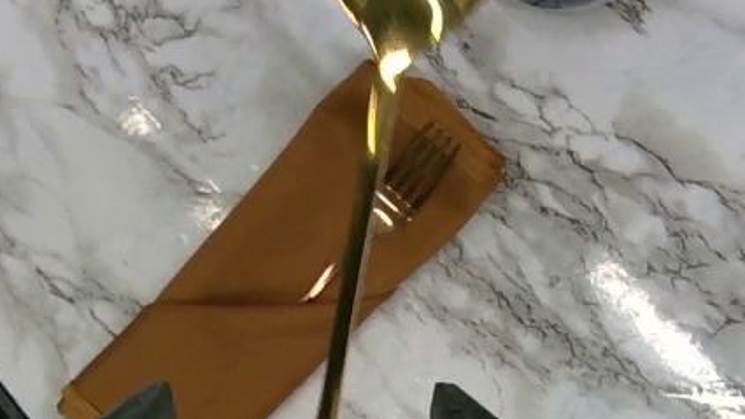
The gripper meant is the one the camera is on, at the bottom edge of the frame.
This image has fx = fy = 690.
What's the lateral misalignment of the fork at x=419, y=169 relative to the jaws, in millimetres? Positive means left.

-49

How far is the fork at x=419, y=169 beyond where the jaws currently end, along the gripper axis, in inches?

6.8

